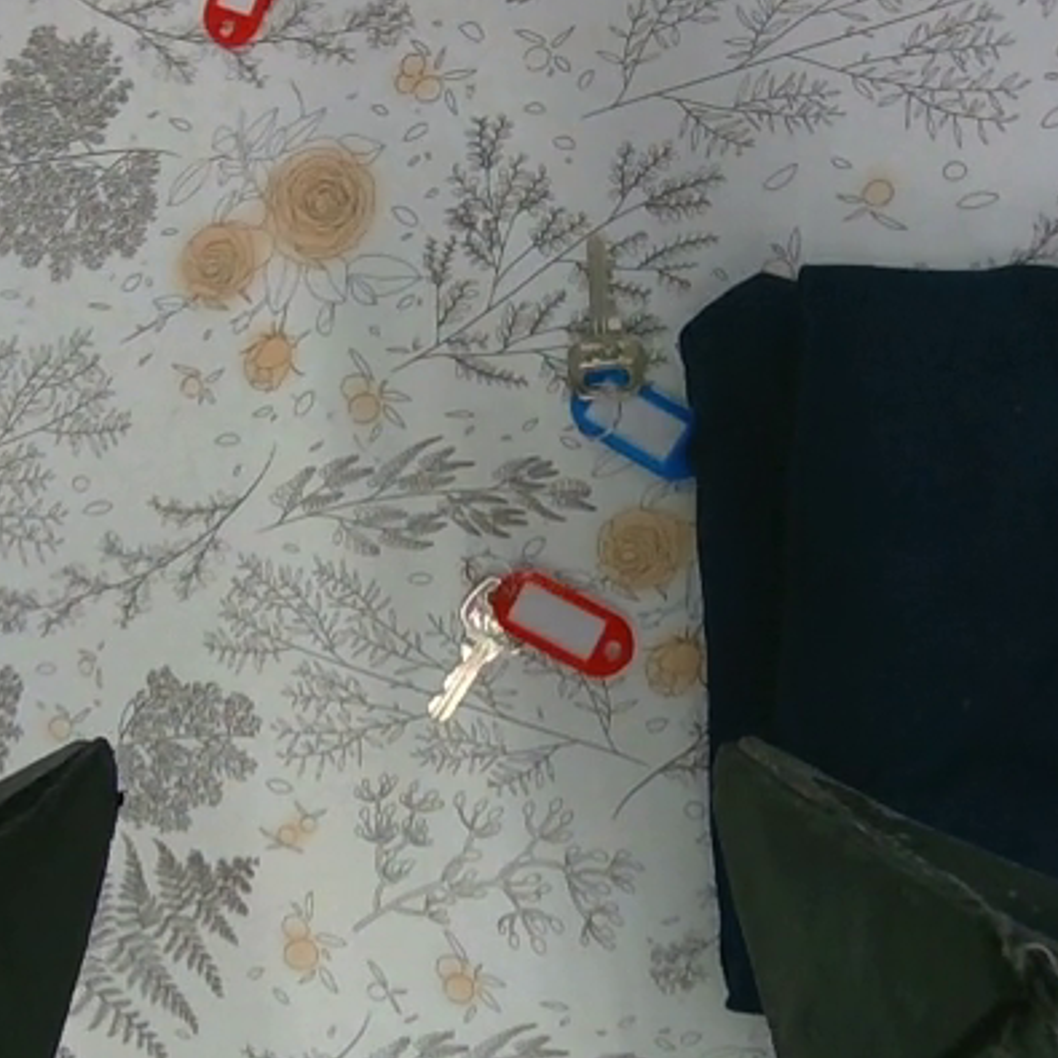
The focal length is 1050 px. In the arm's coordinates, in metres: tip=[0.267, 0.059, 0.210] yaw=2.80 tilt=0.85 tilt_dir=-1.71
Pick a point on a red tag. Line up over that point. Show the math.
Red tag: at (547, 614)
Spot straight below the gripper: (561, 658)
Offset right in the image: about -0.004 m
Offset up in the image: about 0.014 m
Image right, in the arm's axes = (cos(yaw), sin(yaw)) = (cos(2.80), sin(2.80)) = (-0.942, 0.335)
Image up, in the arm's axes = (-sin(yaw), cos(yaw)) = (-0.335, -0.942)
Move = offset right * image right + offset up * image up = -0.004 * (-0.942, 0.335) + 0.014 * (-0.335, -0.942) = (-0.001, -0.015) m
New position = tip + move = (0.267, 0.059) + (-0.001, -0.015) = (0.266, 0.044) m
Length of the move = sqrt((-0.001)^2 + (-0.015)^2) = 0.015 m
Already lined up (within 0.02 m)? 0.015 < 0.02, so yes
